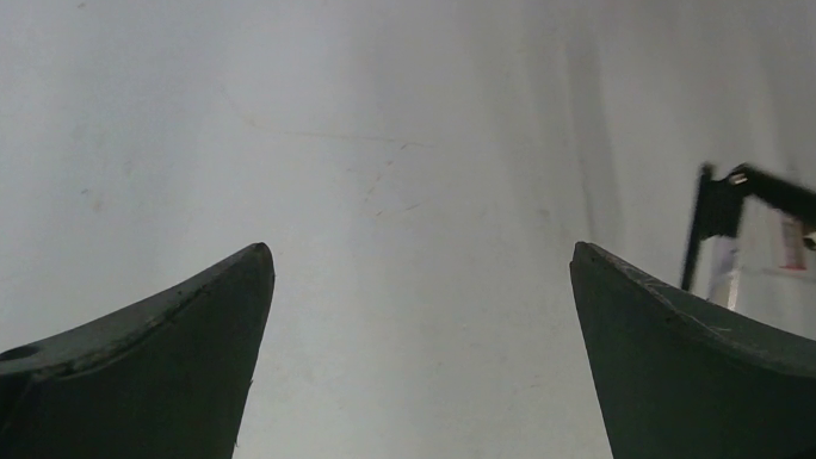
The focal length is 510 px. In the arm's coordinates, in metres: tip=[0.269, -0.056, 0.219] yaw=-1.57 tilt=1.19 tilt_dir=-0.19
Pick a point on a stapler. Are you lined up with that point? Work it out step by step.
Stapler: at (711, 216)
Spot straight below the gripper: (287, 297)
Gap right in the image ≈ 0.255 m
Gap up in the image ≈ 0.051 m
Image right, in the arm's axes = (cos(yaw), sin(yaw)) = (cos(-1.57), sin(-1.57)) = (0.001, -1.000)
Image up, in the arm's axes = (-sin(yaw), cos(yaw)) = (1.000, 0.001)
Move = gap right * image right + gap up * image up = 0.255 * (0.001, -1.000) + 0.051 * (1.000, 0.001) = (0.051, -0.255) m
Target = tip + move = (0.269, -0.056) + (0.051, -0.255) = (0.320, -0.311) m
Distance to move = sqrt(0.051^2 + (-0.255)^2) = 0.260 m
Lined up (within 0.02 m)? 0.260 >= 0.02, so no
